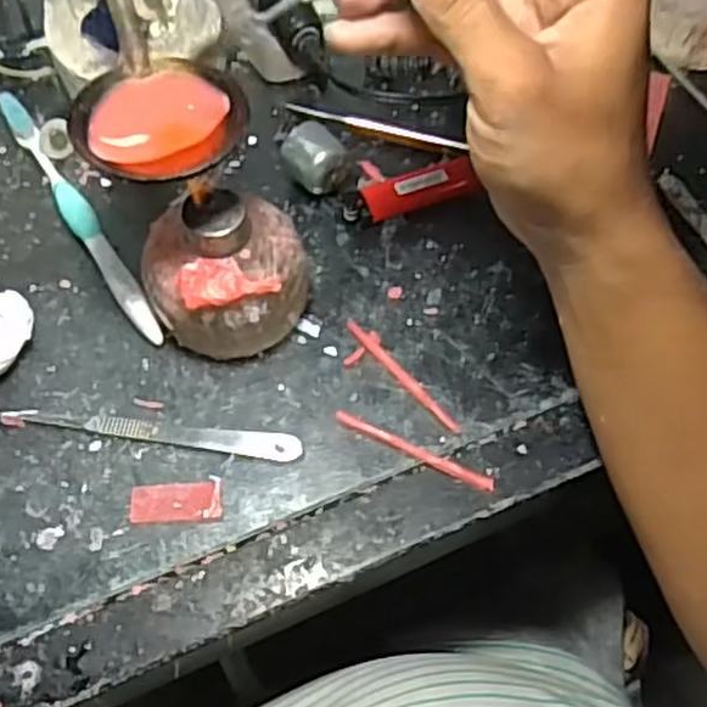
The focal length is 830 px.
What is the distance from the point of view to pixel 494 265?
0.439m

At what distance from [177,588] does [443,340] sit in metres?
0.174

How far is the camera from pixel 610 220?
295 mm

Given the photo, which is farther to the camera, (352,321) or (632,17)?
(352,321)

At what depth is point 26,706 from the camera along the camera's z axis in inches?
12.92

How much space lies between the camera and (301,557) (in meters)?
0.360

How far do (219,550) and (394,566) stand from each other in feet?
0.255

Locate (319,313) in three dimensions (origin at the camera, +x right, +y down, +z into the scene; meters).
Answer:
(-0.017, -0.020, 0.423)

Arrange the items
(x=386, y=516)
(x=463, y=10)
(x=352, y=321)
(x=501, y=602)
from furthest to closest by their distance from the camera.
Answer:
(x=501, y=602) → (x=352, y=321) → (x=386, y=516) → (x=463, y=10)

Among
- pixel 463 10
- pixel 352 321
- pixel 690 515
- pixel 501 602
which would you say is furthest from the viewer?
pixel 501 602

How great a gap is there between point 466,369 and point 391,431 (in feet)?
0.171

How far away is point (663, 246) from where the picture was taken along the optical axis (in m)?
0.300

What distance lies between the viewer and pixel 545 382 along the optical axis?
0.403 metres

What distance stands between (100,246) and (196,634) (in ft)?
0.672

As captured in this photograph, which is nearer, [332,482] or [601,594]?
[332,482]

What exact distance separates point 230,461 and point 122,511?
5.2cm

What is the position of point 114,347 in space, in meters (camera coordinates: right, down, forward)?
(-0.117, -0.002, 0.413)

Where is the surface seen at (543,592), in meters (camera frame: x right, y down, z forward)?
(0.118, 0.149, 0.502)

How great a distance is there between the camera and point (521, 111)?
274mm

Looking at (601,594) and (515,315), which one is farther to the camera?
(601,594)

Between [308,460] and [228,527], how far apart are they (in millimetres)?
47

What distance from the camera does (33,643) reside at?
0.341 m

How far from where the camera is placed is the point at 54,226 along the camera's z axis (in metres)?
0.451
